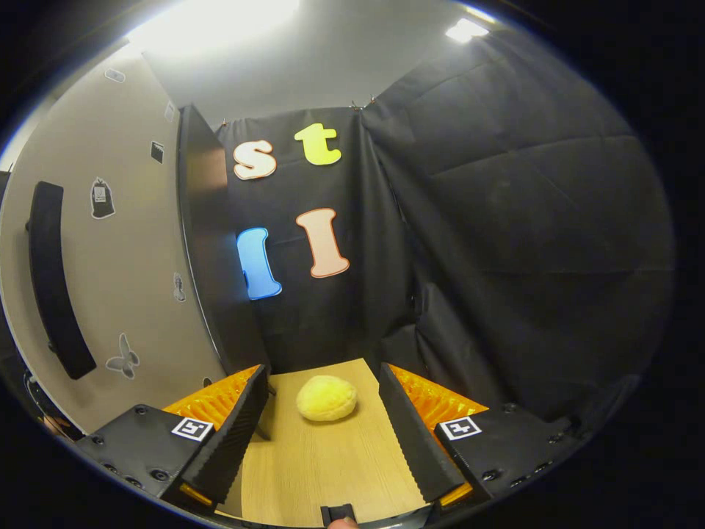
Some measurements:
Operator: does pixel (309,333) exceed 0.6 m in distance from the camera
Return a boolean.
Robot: True
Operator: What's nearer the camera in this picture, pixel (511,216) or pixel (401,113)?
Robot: Pixel (511,216)
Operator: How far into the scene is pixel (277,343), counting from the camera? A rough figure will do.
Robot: About 0.78 m
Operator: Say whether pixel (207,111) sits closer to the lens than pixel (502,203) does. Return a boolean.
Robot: False
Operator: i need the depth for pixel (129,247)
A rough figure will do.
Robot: About 0.17 m
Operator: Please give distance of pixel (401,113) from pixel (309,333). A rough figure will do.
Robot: About 0.98 m
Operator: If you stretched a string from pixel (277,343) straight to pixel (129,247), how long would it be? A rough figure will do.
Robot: About 0.71 m
